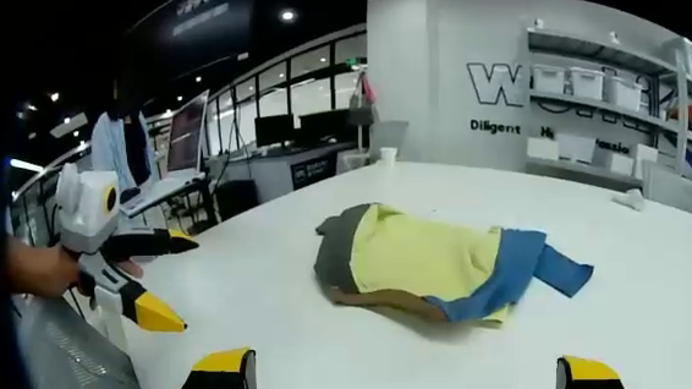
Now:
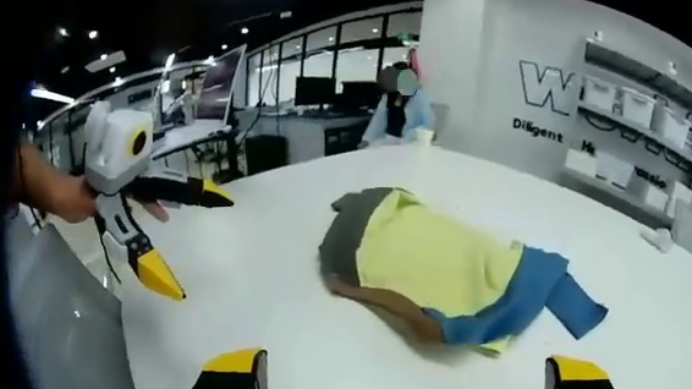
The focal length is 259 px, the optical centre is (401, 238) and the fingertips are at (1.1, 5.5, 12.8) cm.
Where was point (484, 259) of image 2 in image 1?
[469, 248]
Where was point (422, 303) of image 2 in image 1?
[420, 293]
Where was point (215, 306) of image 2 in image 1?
[222, 334]
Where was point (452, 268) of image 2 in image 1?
[441, 261]
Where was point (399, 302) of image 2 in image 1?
[401, 298]
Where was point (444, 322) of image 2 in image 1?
[444, 305]
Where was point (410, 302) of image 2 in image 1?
[409, 295]
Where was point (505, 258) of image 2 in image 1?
[487, 243]
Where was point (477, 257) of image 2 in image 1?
[461, 247]
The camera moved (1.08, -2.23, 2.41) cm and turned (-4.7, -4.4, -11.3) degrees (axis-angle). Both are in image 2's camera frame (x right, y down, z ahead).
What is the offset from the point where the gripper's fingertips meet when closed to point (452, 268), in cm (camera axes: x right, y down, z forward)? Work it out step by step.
Match in image 1: (441, 261)
Lens distortion: small
Without the rotation = (441, 261) rotated by (4.7, 4.4, 11.3) degrees = (458, 249)
Disparity in y = 249 - 268 = -19 px
Pixels from centre = 249 - 238 = 11 px
Depth = (focal length × move down - pixels from centre × move ahead) / disparity = (259 × (-2.23) - 11 × 2.41) / (-19) = (-577.57 - 26.51) / (-19) = -604.08 / (-19) = 31.8 cm
Right of the camera = (x - centre x) × depth / focal length = (452 - 401) × 31.8 / 259 = 6.3 cm
Down from the camera = (y - centre y) × depth / focal length = (268 - 238) × 31.8 / 259 = 3.7 cm
From the fingertips = (right, down, depth) - fingertips = (6.3, 3.7, 31.8) - (1.1, 5.5, 12.8) = (5.2, -1.8, 19.0) cm
Would the fingertips close on that exact spot? no
